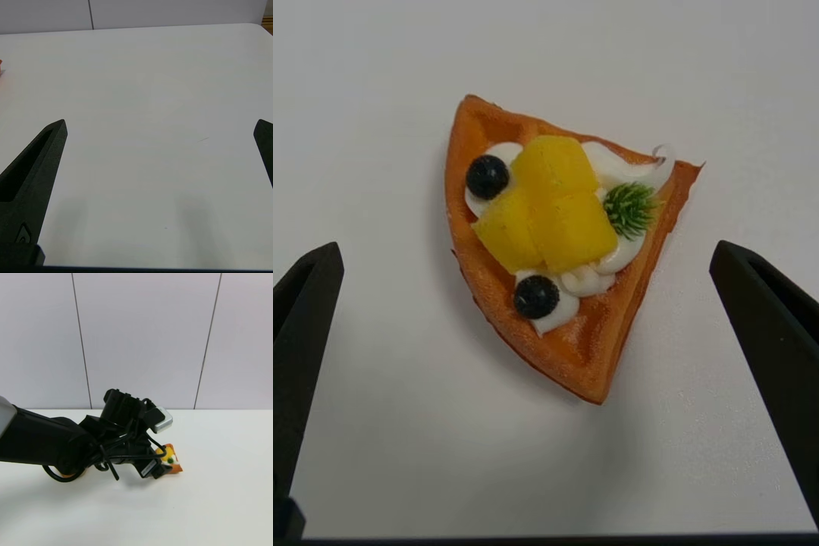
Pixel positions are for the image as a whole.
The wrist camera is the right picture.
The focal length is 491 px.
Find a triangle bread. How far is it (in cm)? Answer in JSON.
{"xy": [561, 242], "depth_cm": 13.9}
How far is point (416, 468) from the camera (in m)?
0.18
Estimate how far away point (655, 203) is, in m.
0.15
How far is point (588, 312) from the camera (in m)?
0.16
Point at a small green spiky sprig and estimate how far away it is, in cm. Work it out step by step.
Pixel: (630, 208)
Edge pixels: (618, 235), (638, 183)
Apparent size = √((638 - 618)² + (235 - 183)²) = 56 px
Real size ≈ 1.7 cm
Depth = focal length · real size / apparent size = 491 · 1.7 / 56 = 14.9 cm
